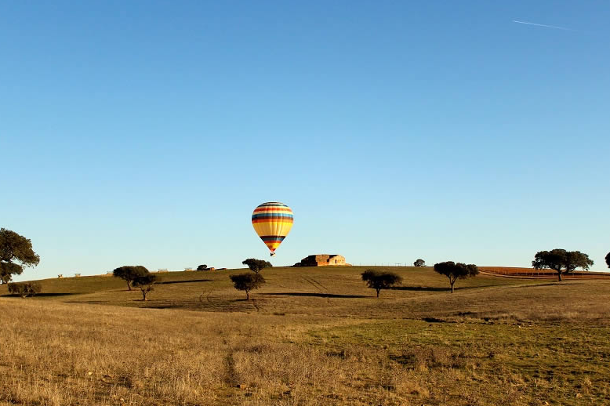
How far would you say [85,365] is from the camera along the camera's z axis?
18901 mm

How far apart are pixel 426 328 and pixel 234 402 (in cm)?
2966

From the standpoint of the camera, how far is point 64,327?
32.5 meters

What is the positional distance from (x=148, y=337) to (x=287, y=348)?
7.76 metres

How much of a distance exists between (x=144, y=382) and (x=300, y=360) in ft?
25.9

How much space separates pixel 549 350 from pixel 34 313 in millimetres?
36615

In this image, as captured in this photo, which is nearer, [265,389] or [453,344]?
[265,389]

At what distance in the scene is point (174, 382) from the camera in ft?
55.5

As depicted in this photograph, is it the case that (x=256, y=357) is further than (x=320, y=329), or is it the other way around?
(x=320, y=329)

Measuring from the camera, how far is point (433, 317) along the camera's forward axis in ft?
176

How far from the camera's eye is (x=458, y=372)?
21993mm

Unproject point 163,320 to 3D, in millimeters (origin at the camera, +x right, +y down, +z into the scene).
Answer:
(-11126, 9302, 44776)

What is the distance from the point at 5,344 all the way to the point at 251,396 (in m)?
12.0

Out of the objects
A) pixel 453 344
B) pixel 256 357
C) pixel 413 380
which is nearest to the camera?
pixel 413 380

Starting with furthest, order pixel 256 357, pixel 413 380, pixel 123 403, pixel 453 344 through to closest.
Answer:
pixel 453 344, pixel 256 357, pixel 413 380, pixel 123 403

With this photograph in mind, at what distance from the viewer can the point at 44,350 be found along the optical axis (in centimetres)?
2147

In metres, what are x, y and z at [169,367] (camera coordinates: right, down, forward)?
(-4.67, 5.71, 19.63)

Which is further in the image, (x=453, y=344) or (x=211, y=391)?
(x=453, y=344)

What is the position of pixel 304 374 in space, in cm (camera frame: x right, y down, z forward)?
(-1, 601, 1984)

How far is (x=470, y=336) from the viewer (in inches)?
1388

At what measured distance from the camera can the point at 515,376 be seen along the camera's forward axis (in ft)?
69.4

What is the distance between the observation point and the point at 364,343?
32.1 meters

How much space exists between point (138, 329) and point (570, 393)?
2586 cm
